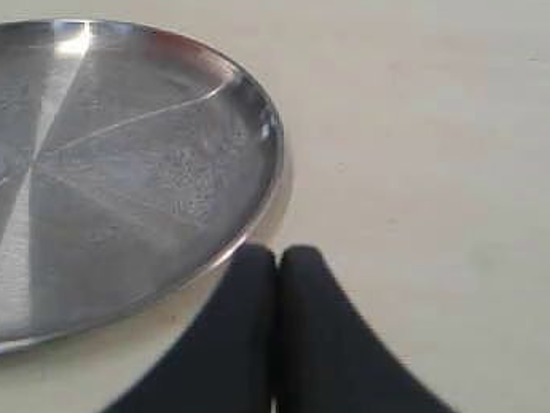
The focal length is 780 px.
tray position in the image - (227, 98)
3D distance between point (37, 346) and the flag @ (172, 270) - can't see any flag
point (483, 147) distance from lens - 0.44 meters
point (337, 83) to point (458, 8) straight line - 0.14 meters
